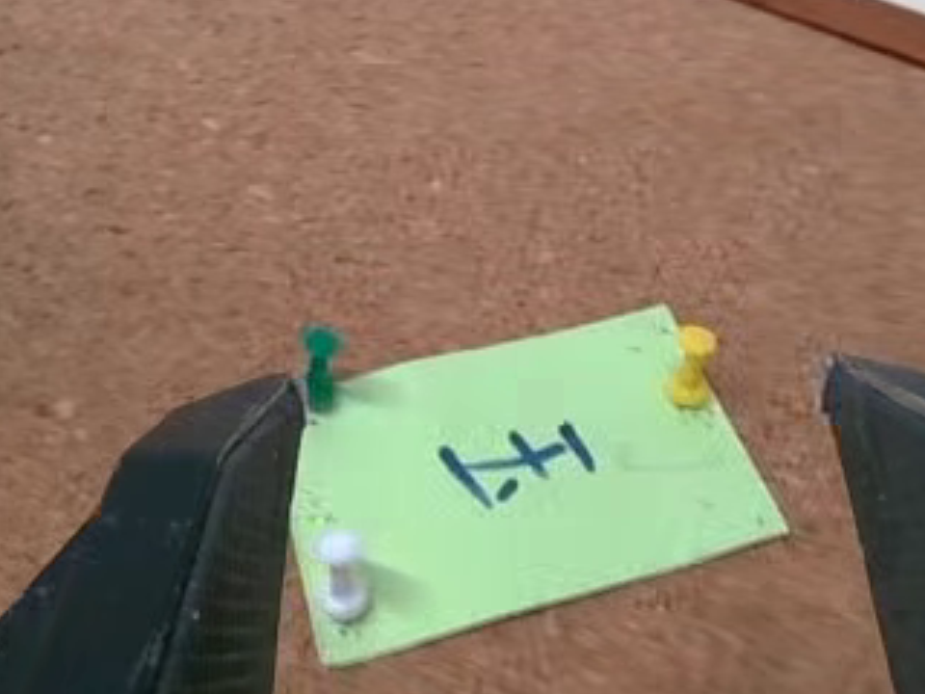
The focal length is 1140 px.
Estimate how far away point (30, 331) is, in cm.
20.9
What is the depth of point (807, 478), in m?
0.19
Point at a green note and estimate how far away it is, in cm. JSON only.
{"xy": [527, 472], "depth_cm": 18.8}
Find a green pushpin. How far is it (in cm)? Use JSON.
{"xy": [319, 360], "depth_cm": 19.2}
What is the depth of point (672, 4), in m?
0.28
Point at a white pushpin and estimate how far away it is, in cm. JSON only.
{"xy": [342, 573], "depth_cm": 16.8}
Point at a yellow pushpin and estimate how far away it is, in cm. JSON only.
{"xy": [692, 360], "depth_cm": 19.3}
